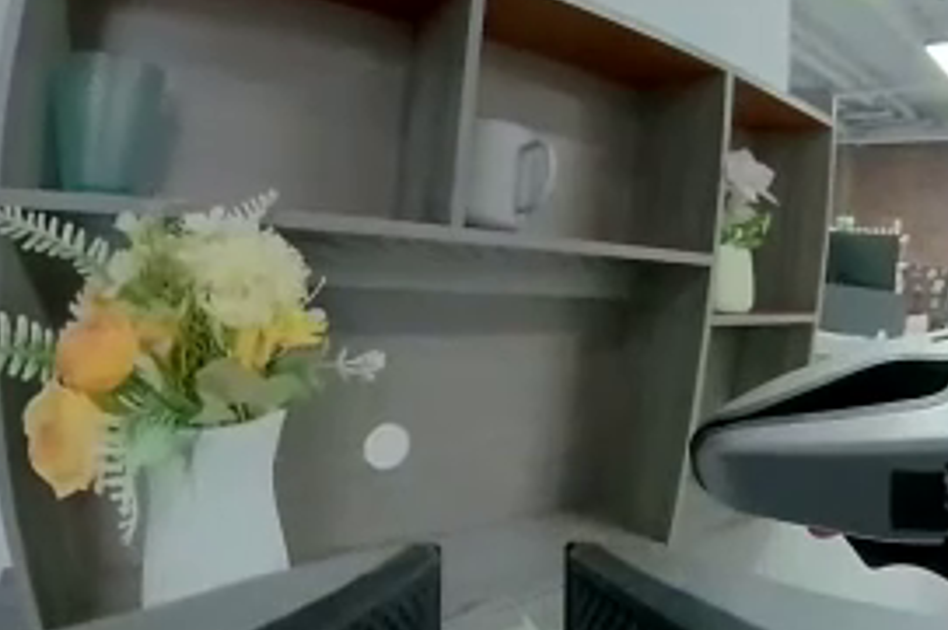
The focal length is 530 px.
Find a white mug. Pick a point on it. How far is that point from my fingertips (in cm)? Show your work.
Where the fingertips would meet: pixel (534, 534), depth ≈ 11.0 cm
White mug: pixel (508, 166), depth ≈ 43.2 cm
Forward = object depth - fingertip depth = 43.2 - 11.0 = 32.2 cm
Right of the fingertips ≈ 0.1 cm
Down from the fingertips ≈ -15.8 cm
Total distance = √(forward² + right² + down²) = √(32.2² + 0.1² + (-15.8)²) = 35.9 cm
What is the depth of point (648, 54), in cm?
51.1
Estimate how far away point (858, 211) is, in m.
4.791
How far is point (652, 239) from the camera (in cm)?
61.7
